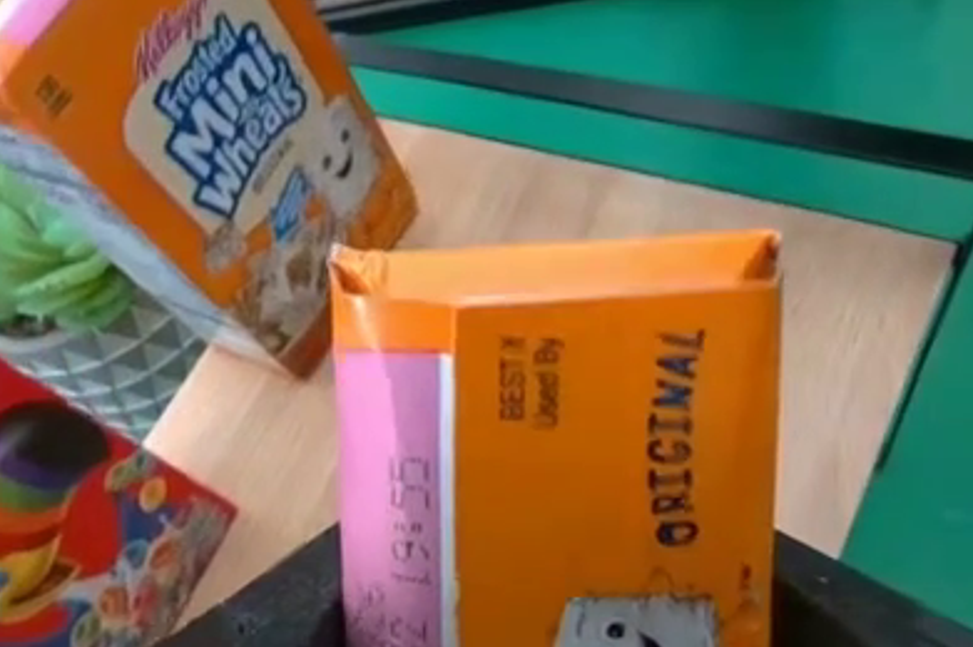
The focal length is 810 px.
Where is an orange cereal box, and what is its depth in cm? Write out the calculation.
Pixel: (553, 538)
Endpoints: (342, 533), (772, 533)
Apparent size = 772 - 342 = 430 px
Actual size ≈ 3.8 cm
Depth = focal length * actual size / apparent size = 810 * 3.8 / 430 = 7.2 cm
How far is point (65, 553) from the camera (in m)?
0.181
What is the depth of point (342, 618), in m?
0.076
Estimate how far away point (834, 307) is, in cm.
20.8
